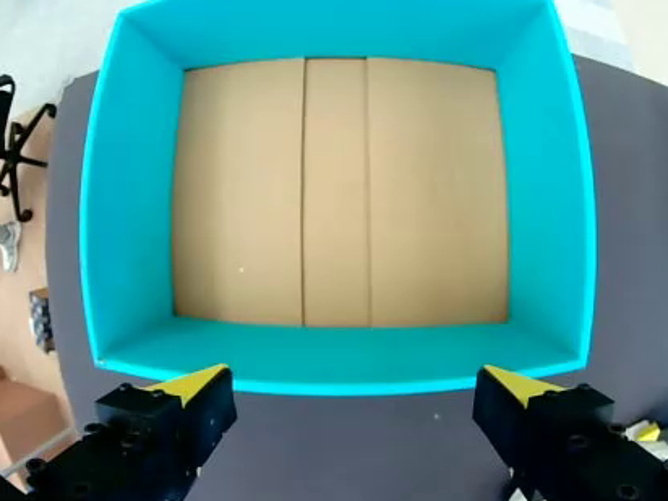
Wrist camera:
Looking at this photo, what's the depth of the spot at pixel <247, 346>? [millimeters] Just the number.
274
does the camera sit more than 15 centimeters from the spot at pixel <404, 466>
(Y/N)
Y.
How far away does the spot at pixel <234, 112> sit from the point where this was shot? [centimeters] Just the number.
33.3
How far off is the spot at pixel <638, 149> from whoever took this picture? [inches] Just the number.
12.3
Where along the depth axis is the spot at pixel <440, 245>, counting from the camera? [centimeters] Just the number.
32.8
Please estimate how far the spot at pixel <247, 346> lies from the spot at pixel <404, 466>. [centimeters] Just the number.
24.2
